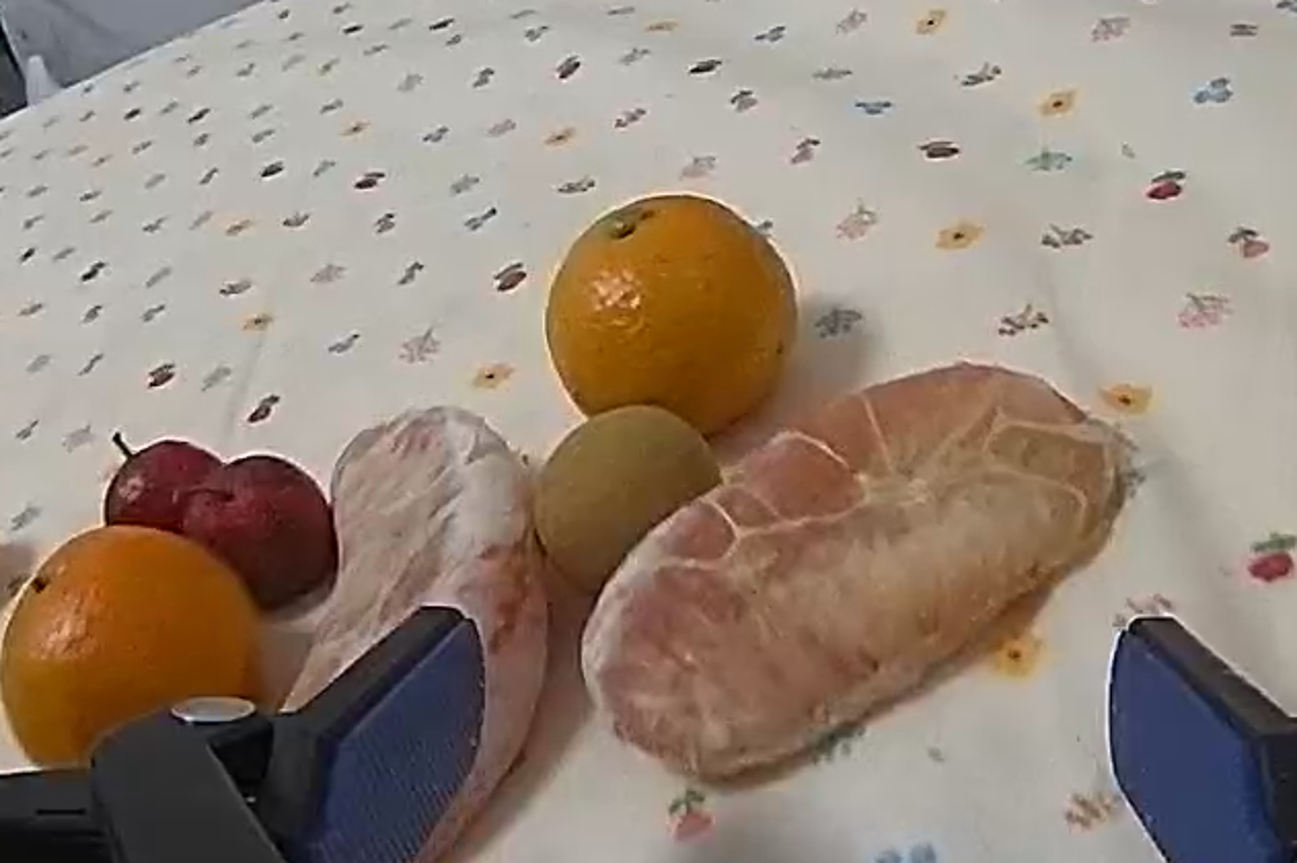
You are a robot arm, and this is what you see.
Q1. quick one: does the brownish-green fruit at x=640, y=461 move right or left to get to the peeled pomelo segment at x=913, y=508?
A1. right

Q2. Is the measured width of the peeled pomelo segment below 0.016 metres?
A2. no

